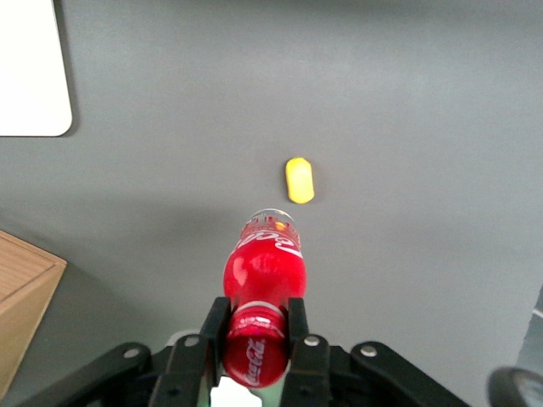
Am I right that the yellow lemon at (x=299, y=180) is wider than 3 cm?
yes
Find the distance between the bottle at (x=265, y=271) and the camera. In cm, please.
16.6 cm
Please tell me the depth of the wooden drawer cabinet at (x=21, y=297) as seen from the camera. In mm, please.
506 mm
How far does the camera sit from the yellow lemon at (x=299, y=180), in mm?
553 mm
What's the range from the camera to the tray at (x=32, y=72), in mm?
526 mm
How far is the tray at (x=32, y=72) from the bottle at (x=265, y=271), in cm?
58.6 cm
